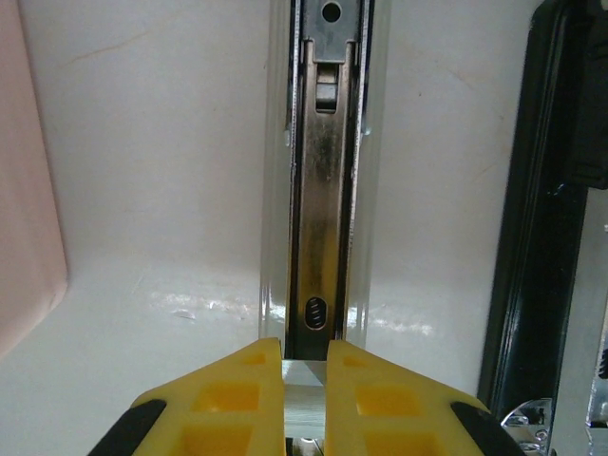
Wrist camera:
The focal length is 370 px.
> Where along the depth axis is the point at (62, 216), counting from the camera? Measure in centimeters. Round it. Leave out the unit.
12
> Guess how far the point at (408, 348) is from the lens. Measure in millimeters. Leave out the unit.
127
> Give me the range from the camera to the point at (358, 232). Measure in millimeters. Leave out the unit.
116
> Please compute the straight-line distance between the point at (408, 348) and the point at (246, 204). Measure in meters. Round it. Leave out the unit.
0.07
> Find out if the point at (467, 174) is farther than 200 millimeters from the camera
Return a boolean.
False
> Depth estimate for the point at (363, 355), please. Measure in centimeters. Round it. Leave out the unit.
8
